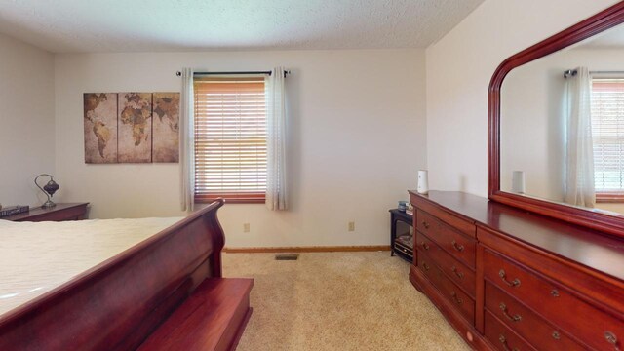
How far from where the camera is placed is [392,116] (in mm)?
3066

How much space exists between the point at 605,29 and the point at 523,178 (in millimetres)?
902

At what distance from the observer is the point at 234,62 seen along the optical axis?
3.03m

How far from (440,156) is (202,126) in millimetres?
2906

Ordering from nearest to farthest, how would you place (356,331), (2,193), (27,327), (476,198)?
(27,327) < (356,331) < (476,198) < (2,193)

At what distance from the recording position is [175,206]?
311 cm

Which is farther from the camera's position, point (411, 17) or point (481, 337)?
point (411, 17)

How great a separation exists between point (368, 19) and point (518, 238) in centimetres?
222

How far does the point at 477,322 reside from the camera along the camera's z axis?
1.47 m

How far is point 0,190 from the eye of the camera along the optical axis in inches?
100

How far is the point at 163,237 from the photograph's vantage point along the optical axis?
132 cm

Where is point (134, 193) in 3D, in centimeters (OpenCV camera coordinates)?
(-227, 23, 309)

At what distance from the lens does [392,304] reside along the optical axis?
2.00 m

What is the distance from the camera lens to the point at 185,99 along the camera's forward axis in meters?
2.93

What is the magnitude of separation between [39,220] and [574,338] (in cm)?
397

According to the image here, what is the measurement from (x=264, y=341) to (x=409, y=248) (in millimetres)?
1757

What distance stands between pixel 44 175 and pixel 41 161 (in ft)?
0.58

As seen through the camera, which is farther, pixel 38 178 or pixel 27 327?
pixel 38 178

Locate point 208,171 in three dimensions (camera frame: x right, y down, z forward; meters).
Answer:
(-1.32, -0.06, 3.08)

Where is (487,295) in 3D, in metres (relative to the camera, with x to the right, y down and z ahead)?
(1.02, 0.69, 1.40)

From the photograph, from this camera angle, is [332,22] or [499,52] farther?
[332,22]

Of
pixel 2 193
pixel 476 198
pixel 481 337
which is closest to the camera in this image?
pixel 481 337

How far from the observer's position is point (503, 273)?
50.2 inches
